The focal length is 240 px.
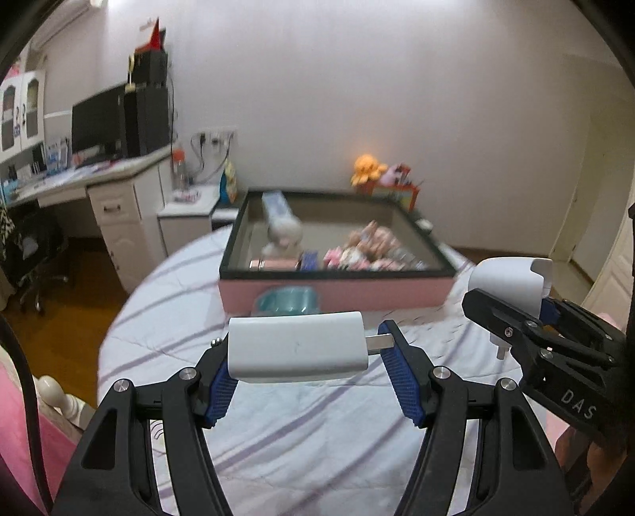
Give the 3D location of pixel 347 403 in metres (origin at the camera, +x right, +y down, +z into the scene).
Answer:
(0.030, 0.118, 0.178)

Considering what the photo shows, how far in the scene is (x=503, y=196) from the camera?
4.861ft

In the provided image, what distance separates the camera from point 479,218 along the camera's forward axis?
5.234ft

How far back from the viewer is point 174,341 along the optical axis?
0.21 metres

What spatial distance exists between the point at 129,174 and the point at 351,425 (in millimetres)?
1082

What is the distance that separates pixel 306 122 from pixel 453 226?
4.220ft

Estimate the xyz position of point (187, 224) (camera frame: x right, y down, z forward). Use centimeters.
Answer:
(-59.6, -17.9, 105.1)

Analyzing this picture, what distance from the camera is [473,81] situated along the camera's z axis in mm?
989

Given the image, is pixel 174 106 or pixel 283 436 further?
pixel 174 106

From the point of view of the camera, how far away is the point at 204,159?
1213mm

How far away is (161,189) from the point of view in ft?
3.37

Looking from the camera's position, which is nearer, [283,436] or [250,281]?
[283,436]

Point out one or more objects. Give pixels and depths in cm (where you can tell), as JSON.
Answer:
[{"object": "striped white bedspread", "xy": [317, 436], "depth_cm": 15.1}, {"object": "white charger block", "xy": [295, 345], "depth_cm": 7.9}, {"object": "monitor", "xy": [99, 131]}, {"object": "clear teal container", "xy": [287, 301]}]

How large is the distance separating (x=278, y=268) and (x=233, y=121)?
4.068 ft

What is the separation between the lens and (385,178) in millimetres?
1200

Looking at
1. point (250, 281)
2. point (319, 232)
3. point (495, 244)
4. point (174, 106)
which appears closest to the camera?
point (250, 281)

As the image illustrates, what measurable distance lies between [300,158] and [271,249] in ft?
3.75

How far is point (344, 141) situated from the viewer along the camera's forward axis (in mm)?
1249
